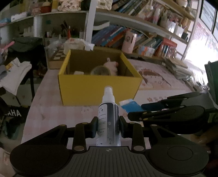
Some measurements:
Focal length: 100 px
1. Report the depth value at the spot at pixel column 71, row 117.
0.283 meters
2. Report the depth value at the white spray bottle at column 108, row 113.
0.137 meters
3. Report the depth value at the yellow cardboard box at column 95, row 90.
0.286 meters
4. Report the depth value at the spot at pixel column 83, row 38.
0.617 meters
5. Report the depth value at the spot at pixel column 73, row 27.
0.699 meters
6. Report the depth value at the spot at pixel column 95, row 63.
0.449 meters
